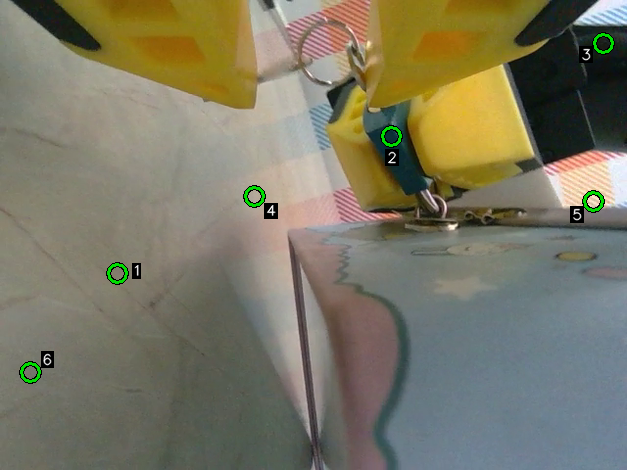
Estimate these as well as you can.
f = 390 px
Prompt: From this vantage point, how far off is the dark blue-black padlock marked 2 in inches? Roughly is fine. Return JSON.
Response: {"answer_in": 4}

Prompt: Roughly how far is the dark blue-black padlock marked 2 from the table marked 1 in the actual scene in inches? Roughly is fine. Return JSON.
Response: {"answer_in": 3}

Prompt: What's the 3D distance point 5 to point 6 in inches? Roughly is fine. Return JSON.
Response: {"answer_in": 35}

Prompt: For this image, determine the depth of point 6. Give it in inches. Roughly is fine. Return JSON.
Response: {"answer_in": 3}

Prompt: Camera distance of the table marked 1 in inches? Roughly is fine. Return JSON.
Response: {"answer_in": 4}

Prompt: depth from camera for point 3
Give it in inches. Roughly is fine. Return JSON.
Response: {"answer_in": 8}

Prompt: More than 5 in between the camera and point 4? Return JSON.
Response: {"answer": true}

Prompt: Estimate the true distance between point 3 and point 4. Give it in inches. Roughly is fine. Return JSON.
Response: {"answer_in": 8}

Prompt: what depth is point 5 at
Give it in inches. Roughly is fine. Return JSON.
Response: {"answer_in": 29}

